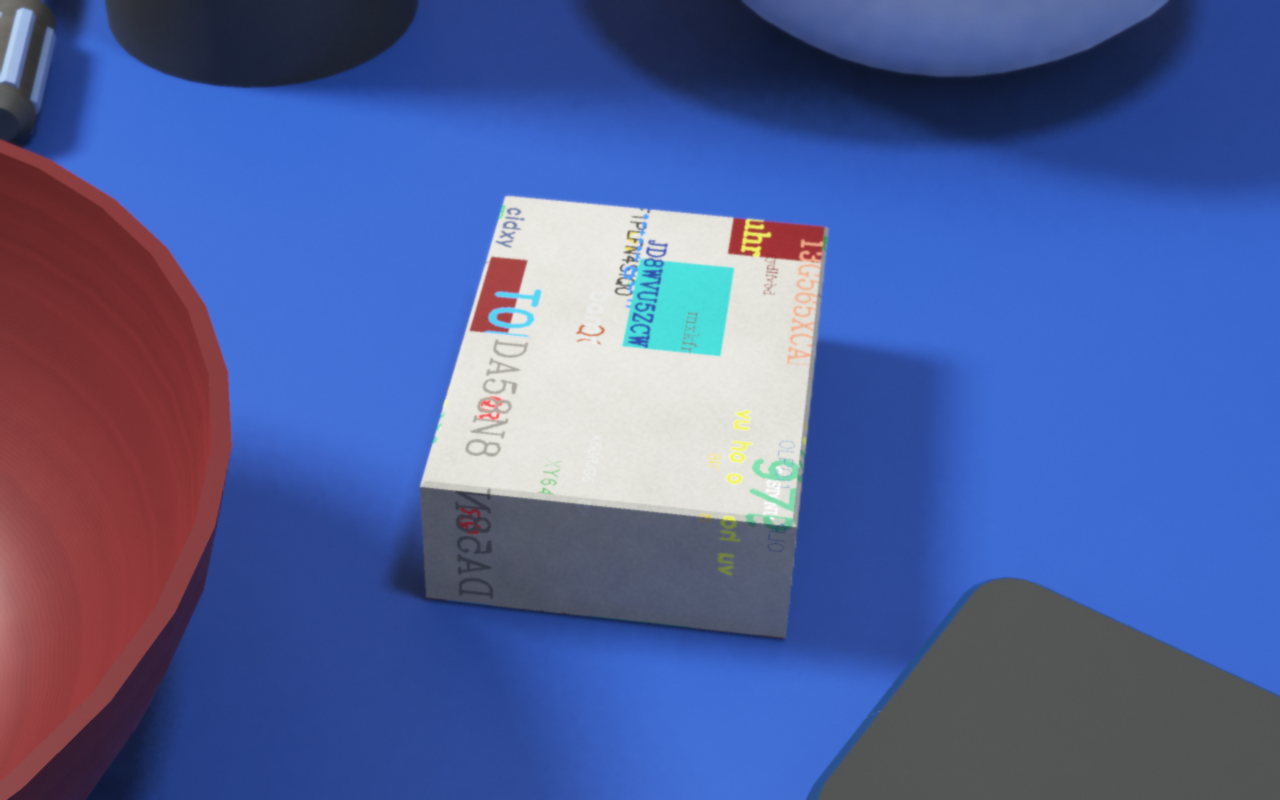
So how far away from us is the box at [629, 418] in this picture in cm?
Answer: 39.2
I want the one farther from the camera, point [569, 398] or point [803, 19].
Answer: point [803, 19]
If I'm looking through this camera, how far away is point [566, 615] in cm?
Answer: 39.6
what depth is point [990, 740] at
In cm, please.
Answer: 36.6
